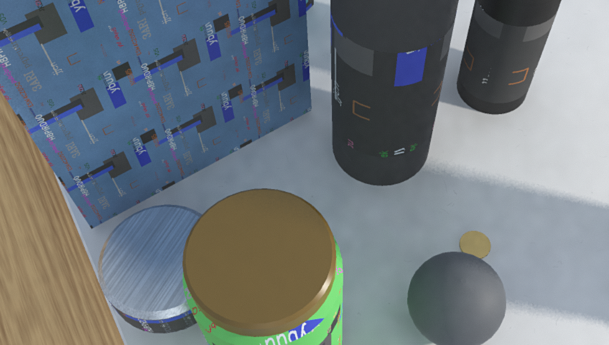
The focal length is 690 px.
Query: Tell me if the spot at pixel <80, 49> is beyond 90 centimeters from the camera.
Result: no
Query: Taking 20 centimeters as the threshold, is the spot at pixel <597, 228> beyond it from the camera?
Result: yes
Query: Find the depth of the ball located at <457, 300>. Report lengths in centimetres. Leave out the unit.
Result: 41.5
Query: Please identify which of the can located at <149, 269> and the jar located at <264, 272> is nearest the camera.
Result: jar
